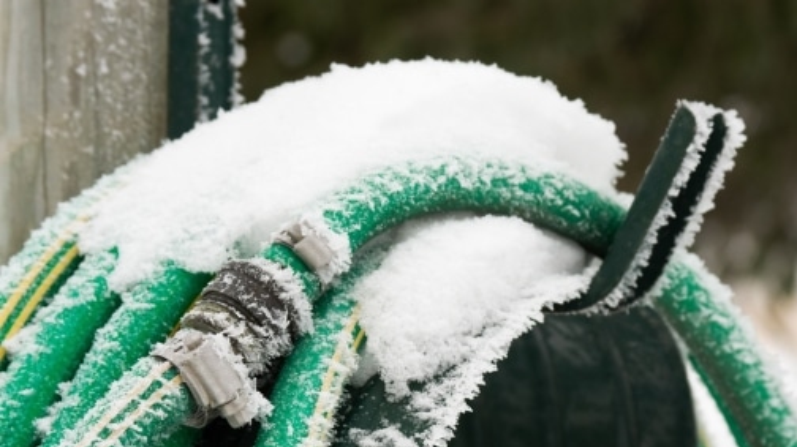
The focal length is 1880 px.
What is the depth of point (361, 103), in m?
0.72
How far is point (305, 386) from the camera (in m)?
0.64
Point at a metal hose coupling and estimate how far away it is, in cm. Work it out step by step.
Pixel: (236, 338)
Endpoints: (188, 424), (277, 264)
Size in the image = √((277 − 188)² + (424 − 264)²) = 183 px
True size ≈ 6.2 cm
Depth = focal length × true size / size in the image = 1880 × 6.2 / 183 = 63.7 cm
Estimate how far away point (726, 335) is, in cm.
77.2
